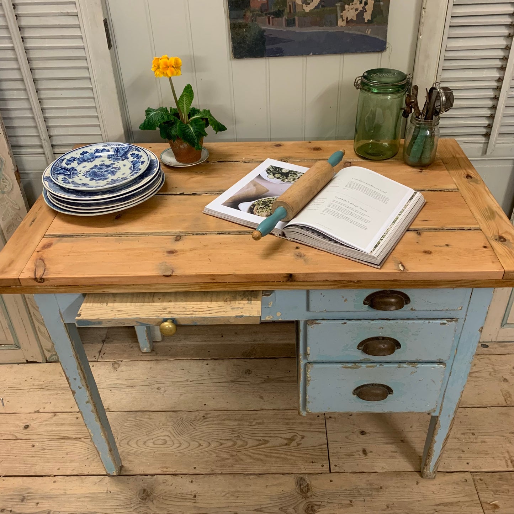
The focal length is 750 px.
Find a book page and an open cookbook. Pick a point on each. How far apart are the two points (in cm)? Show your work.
Book page: pixel (355, 207), depth: about 150.6 cm
Open cookbook: pixel (331, 212), depth: about 148.3 cm
Offset across the image: about 5.1 cm
Depth offset = 150.6 - 148.3 = 2.3 cm
Distance = sqrt(offset across the image^2 + depth offset^2) = sqrt(5.1^2 + 2.3^2) = 5.6 cm
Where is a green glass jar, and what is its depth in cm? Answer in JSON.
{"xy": [379, 113], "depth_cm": 169.5}
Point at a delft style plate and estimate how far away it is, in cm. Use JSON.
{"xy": [96, 213], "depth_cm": 154.2}
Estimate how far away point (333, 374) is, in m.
1.581
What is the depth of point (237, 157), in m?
1.763
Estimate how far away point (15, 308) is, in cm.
201.9
